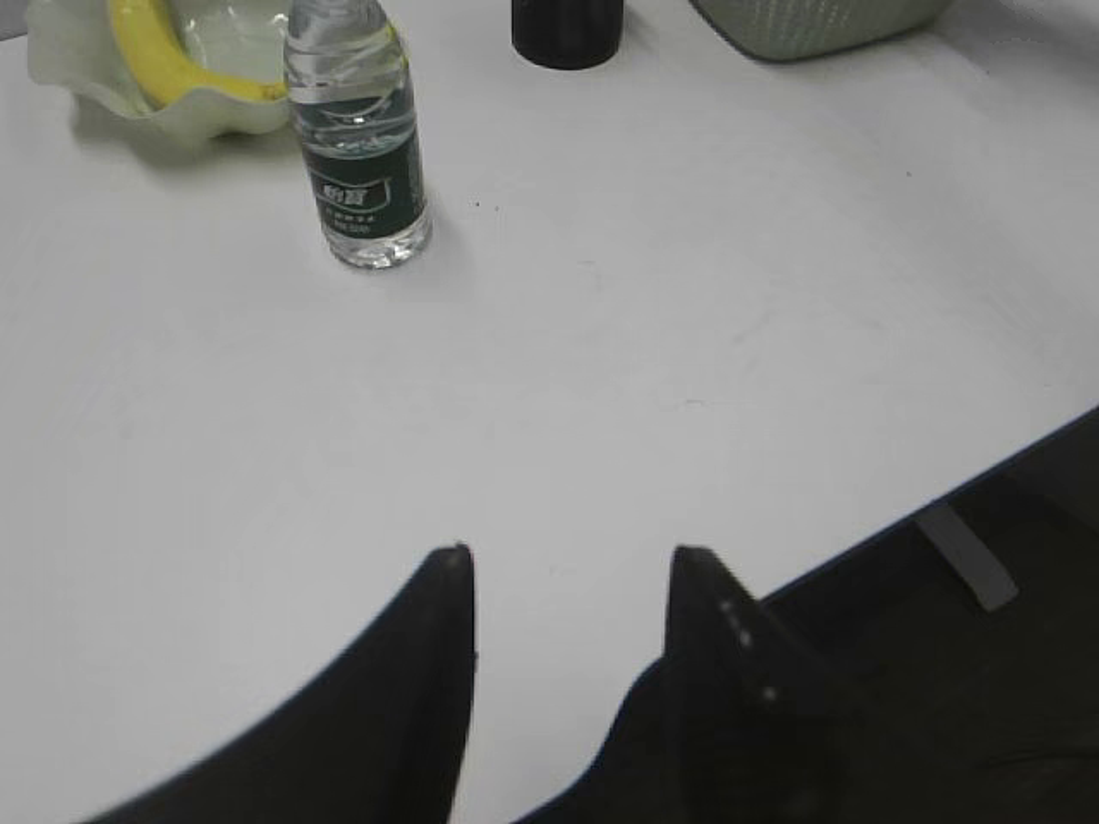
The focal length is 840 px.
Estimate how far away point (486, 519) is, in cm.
37.6
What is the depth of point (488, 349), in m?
0.433
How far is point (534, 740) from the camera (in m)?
0.322
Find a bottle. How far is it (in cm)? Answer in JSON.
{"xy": [349, 81], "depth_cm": 37.0}
